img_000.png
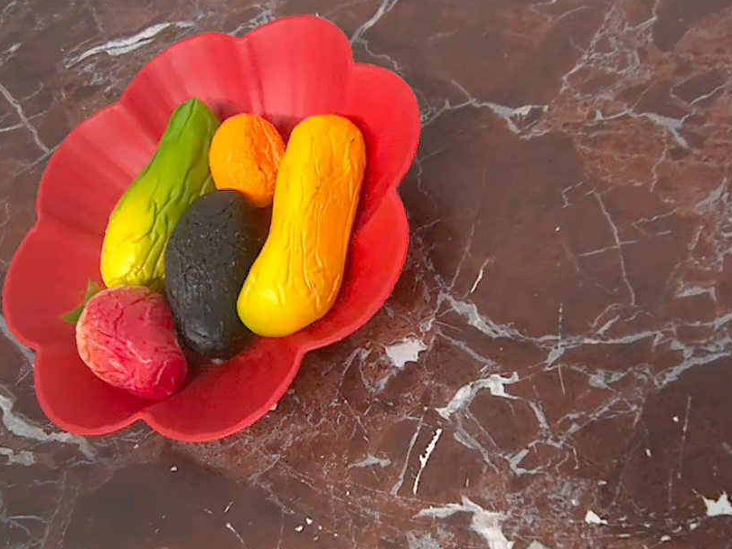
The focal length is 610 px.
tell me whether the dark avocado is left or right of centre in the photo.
left
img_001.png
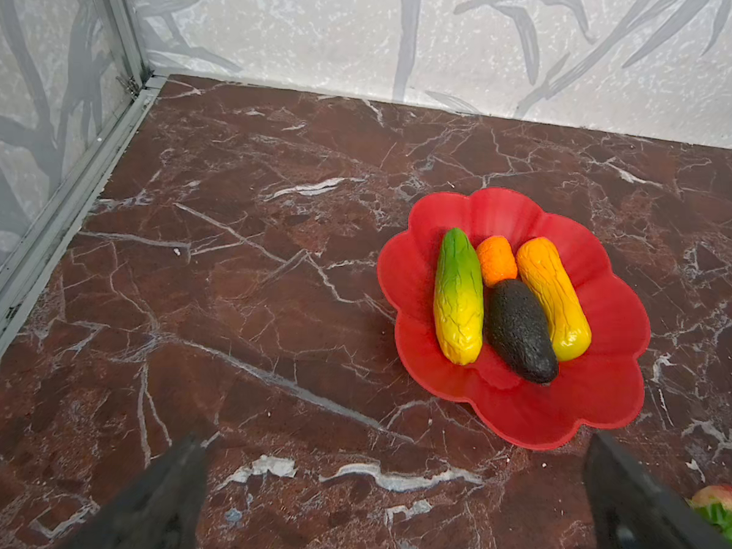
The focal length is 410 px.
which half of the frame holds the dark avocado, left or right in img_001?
right
